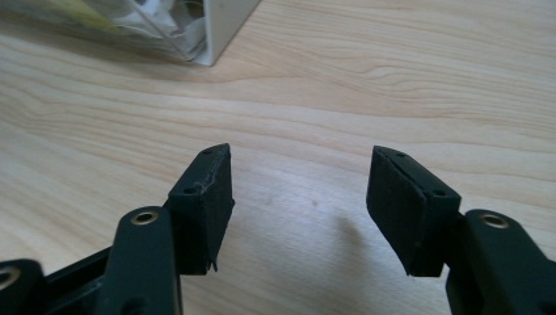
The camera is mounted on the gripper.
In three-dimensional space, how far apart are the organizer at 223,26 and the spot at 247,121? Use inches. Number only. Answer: 2.4
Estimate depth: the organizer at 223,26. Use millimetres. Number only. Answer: 163
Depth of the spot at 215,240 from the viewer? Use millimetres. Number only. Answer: 77
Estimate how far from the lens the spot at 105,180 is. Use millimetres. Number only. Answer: 126
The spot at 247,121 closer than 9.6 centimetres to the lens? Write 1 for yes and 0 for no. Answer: 0
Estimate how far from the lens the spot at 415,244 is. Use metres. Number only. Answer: 0.072
